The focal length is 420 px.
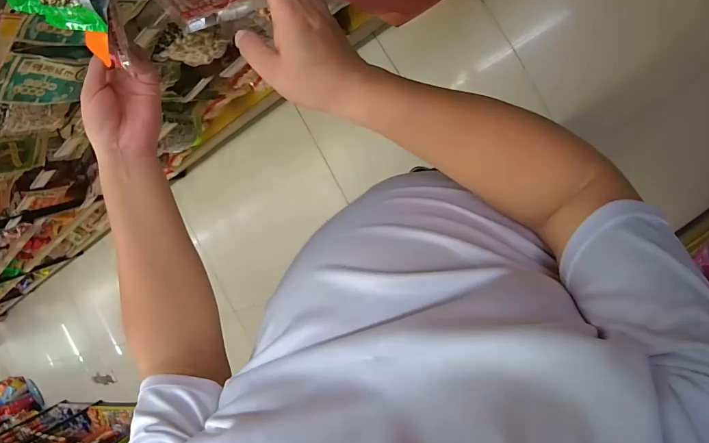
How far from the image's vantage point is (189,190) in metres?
1.918

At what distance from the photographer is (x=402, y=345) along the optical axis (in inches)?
10.53

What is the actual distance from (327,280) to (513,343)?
0.566 feet

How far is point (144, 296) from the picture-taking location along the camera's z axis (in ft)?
1.191

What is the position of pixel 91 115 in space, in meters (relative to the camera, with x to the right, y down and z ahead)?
(-0.247, -0.097, 0.333)

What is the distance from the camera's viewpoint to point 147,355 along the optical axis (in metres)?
0.369

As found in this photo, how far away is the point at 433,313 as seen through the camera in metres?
0.286

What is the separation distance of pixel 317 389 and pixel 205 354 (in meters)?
0.180

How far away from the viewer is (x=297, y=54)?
0.316 metres

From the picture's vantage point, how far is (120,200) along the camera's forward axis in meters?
0.360

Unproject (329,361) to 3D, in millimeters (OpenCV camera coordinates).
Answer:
(-13, 95, 278)

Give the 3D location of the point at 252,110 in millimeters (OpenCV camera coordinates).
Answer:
(-392, -434, 1569)

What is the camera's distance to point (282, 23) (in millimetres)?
310

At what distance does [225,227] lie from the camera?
194.1 cm

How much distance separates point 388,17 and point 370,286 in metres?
1.170
